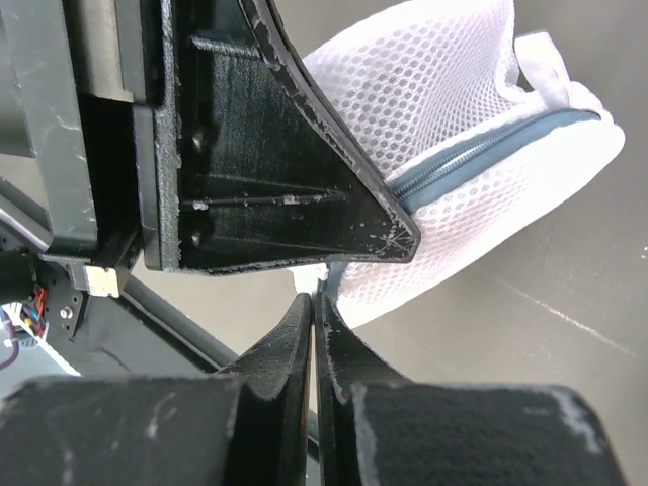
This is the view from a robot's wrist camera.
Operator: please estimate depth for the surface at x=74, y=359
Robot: 472 millimeters
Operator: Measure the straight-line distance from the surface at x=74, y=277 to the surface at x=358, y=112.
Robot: 112 millimeters
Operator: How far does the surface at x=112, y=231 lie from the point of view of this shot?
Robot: 96 millimeters
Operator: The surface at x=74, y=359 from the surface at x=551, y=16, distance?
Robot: 570 millimeters
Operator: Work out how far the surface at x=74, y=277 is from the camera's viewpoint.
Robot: 90 millimeters
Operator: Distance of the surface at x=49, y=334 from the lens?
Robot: 481 millimeters
